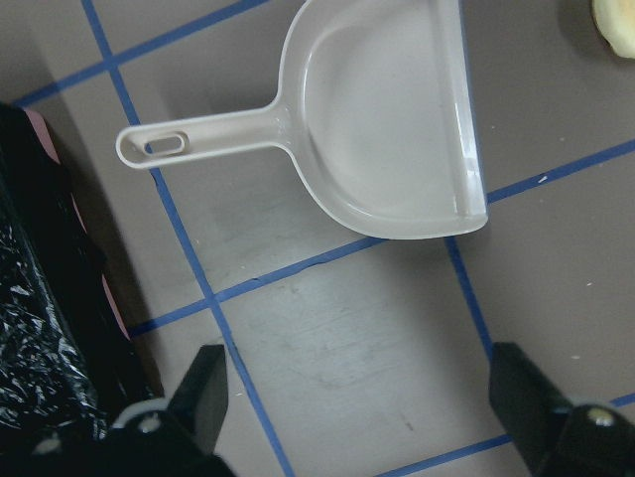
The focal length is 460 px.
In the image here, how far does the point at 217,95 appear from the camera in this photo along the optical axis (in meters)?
0.432

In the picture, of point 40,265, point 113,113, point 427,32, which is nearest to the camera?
point 40,265

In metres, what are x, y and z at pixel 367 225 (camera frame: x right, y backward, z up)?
(0.038, -0.429, 0.012)

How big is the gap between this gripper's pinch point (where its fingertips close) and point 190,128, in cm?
28.5

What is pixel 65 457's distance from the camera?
0.089m

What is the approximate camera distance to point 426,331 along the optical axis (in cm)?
45.8

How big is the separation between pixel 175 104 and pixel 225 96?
1.92 inches

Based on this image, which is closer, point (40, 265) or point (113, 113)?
point (40, 265)

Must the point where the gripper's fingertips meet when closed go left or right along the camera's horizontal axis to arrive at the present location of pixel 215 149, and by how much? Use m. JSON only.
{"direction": "left", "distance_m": 0.105}

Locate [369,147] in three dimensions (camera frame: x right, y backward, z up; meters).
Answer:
(0.040, -0.430, 0.083)

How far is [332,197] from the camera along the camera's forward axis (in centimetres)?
43.7

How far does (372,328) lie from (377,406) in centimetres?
8.4

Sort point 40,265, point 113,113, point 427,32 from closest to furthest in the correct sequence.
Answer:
point 40,265
point 427,32
point 113,113

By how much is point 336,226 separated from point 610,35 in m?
0.280

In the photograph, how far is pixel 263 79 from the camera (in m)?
0.427

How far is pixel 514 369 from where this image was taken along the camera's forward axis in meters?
0.127

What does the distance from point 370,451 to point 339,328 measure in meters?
0.137

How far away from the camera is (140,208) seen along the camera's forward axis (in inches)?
17.78

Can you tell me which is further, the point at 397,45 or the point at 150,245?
the point at 150,245

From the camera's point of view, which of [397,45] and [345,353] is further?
[345,353]

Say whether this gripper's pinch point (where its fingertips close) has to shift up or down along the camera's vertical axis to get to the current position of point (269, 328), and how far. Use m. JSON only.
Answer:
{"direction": "down", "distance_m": 0.052}

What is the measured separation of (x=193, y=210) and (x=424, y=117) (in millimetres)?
234

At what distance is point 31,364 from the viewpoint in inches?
16.02

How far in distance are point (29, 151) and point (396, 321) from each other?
1.200 ft

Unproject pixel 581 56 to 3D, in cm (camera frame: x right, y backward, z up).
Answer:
(22.7, -41.1, 16.1)

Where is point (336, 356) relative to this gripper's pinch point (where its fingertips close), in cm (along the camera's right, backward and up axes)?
(-0.1, -30.7, -8.0)

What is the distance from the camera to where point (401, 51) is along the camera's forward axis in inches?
16.28
